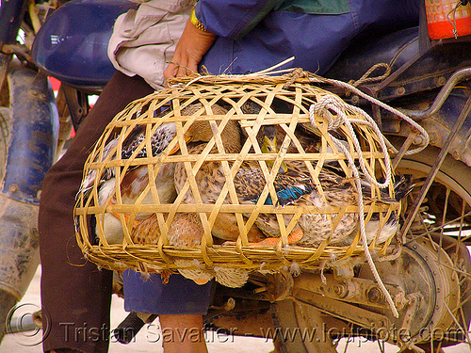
Q: I'm wondering how far the woven bamboo basket @ <228, 163> is from the spot at <287, 280>. Give it in m. Tell me briefly.
A: I'd say 0.61 meters.
Q: I'm wondering how far the spot at <262, 251> is from the spot at <243, 173>. Give it in m. Tell me briefly.
A: I'd say 0.16 meters.
Q: Okay, the spot at <287, 280> versus the woven bamboo basket @ <228, 163>: which one's closer to the camera? Tell me briefly.
A: The woven bamboo basket @ <228, 163>, it seems.
Q: How far does the camera sit from the spot at <243, 173>? Give it in m. Tell me briefly.
A: The depth is 1.24 meters.
Q: Depth estimate for the spot at <414, 239>, please. Give it in m. Tell me briefly.
A: I'd say 1.59 meters.
